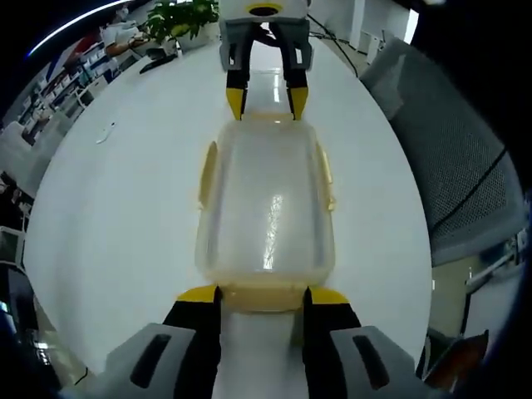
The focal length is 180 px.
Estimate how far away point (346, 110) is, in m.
0.233
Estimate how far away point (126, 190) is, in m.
0.186
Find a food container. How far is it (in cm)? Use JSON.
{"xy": [264, 243], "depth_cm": 13.9}
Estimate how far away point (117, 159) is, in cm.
21.4
